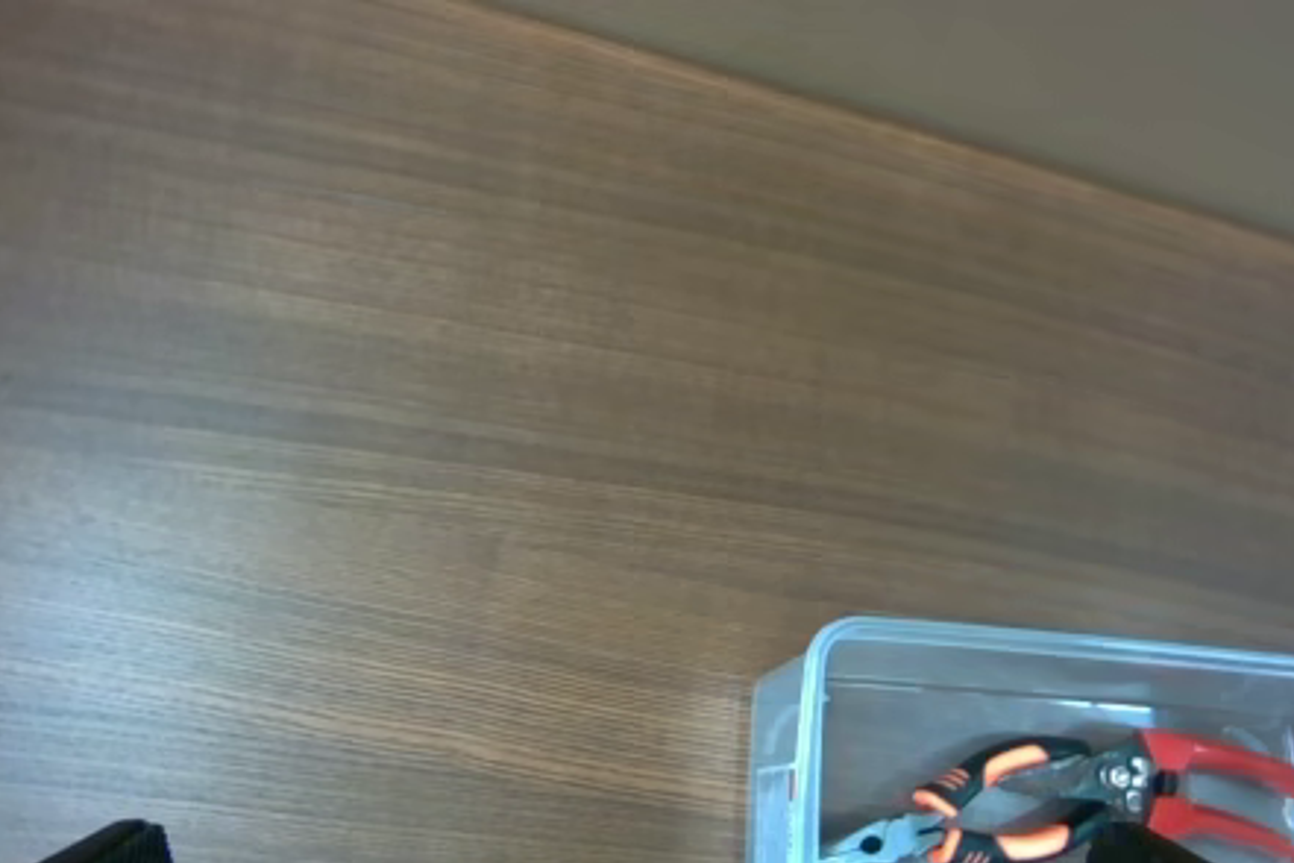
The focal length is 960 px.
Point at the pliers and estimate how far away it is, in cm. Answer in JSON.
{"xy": [1119, 782], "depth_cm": 43.6}
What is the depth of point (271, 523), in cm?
40.9
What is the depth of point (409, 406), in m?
0.435
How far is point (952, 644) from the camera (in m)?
0.364
